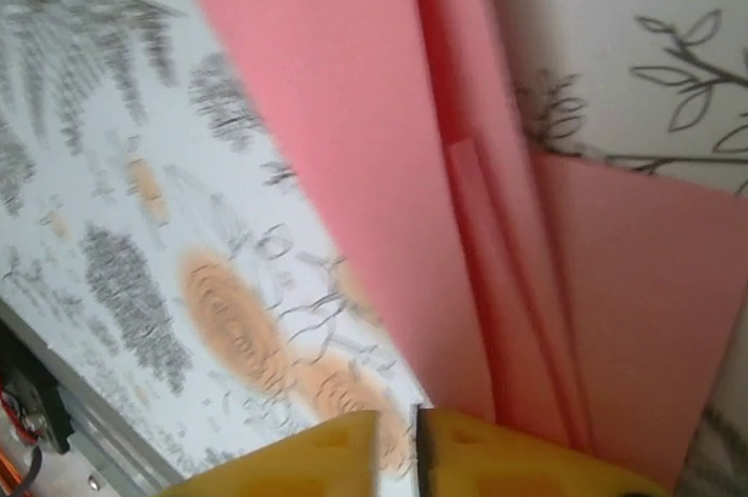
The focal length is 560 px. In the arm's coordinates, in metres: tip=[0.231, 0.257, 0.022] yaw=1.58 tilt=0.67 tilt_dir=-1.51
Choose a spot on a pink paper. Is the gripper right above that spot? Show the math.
Pink paper: at (658, 250)
Going straight down, the gripper lands at: (437, 396)
Gap right in the picture ~ 0.030 m
Gap up in the picture ~ 0.041 m
Picture right, in the arm's axes = (cos(yaw), sin(yaw)) = (cos(1.58), sin(1.58)) = (-0.009, 1.000)
Picture up, in the arm's axes = (-sin(yaw), cos(yaw)) = (-1.000, -0.009)
Move = gap right * picture right + gap up * picture up = 0.030 * (-0.009, 1.000) + 0.041 * (-1.000, -0.009) = (-0.041, 0.030) m
Target = tip + move = (0.231, 0.257) + (-0.041, 0.030) = (0.190, 0.287) m
Length of the move = sqrt((-0.041)**2 + 0.030**2) = 0.051 m
Lined up (within 0.02 m)? 0.051 >= 0.02, so no
